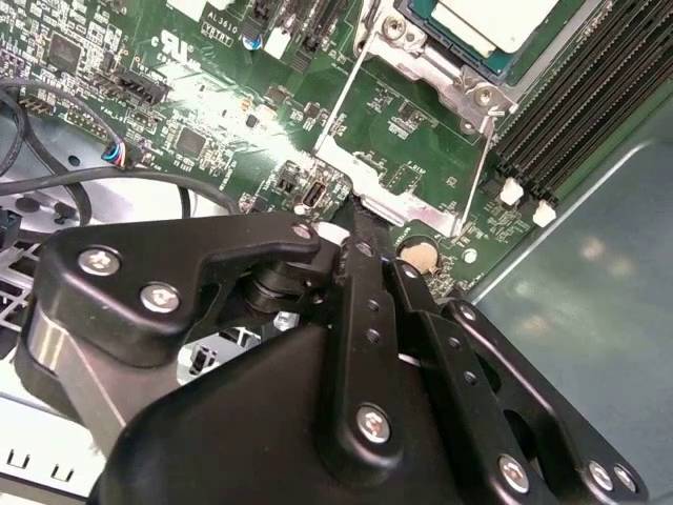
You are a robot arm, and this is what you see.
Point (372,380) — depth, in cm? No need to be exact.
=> 7 cm.
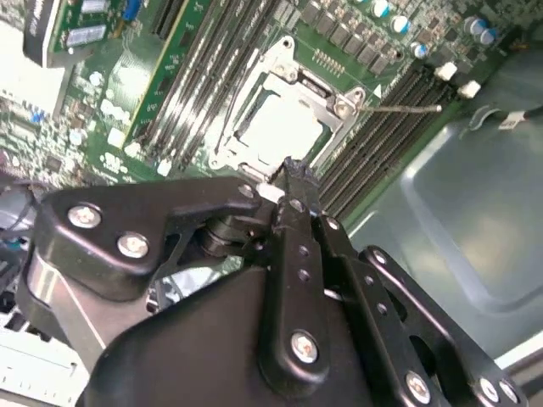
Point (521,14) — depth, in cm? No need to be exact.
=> 19 cm.
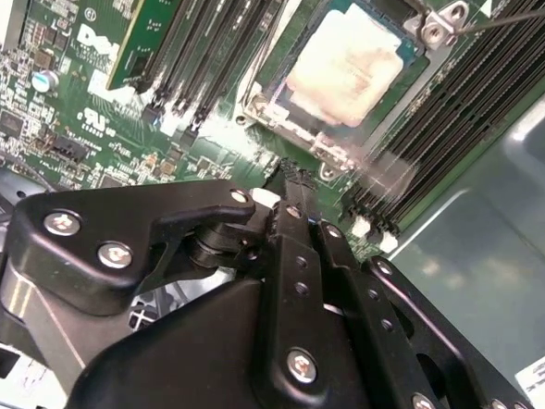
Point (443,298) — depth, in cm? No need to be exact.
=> 18 cm.
